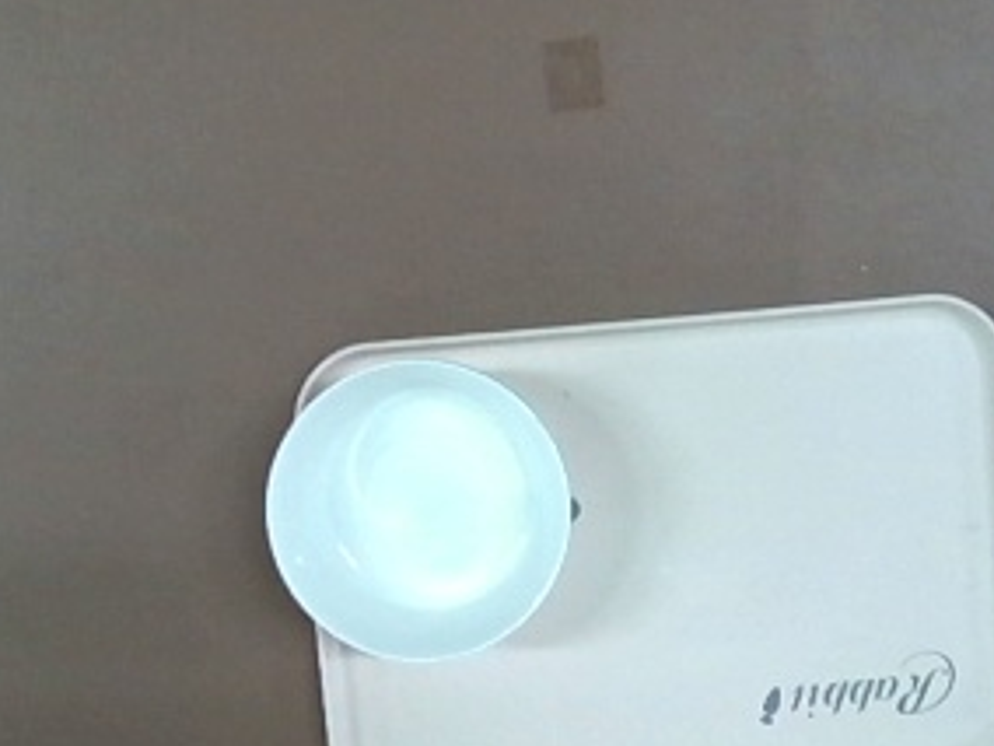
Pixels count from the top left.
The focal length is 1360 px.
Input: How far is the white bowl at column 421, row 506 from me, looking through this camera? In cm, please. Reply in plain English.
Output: The distance from the camera to the white bowl at column 421, row 506 is 56.5 cm.
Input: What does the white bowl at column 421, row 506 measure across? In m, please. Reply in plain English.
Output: The breadth of the white bowl at column 421, row 506 is about 0.119 m.
